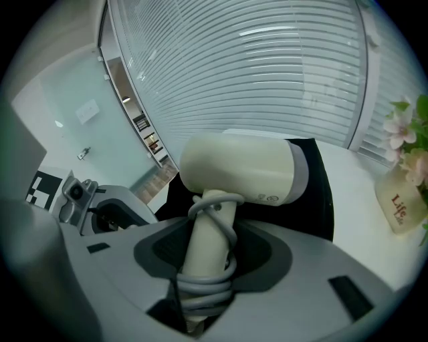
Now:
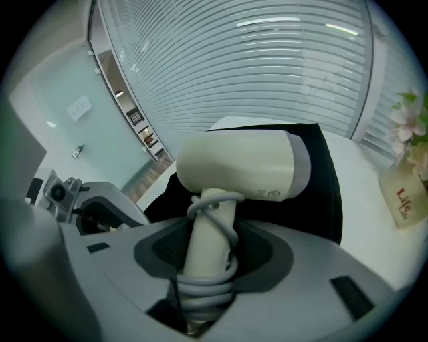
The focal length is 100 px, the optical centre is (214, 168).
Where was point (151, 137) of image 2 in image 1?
[156, 143]
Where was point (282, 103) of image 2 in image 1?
[283, 116]
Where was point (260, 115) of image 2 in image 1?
[262, 127]
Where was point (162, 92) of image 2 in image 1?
[168, 102]
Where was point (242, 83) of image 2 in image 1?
[245, 97]
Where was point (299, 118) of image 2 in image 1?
[299, 130]
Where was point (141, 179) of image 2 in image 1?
[144, 184]
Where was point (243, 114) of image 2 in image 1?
[245, 126]
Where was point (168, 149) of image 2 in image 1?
[172, 156]
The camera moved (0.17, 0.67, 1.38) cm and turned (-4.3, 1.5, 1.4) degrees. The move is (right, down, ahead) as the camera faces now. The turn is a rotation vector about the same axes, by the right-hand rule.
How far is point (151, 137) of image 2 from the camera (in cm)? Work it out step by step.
In image 1: (156, 143)
Lens distortion: too large to triangulate
Depth ≈ 174.1 cm
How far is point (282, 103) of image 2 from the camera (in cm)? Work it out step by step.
In image 1: (283, 116)
Lens distortion: too large to triangulate
Depth ≈ 22.1 cm
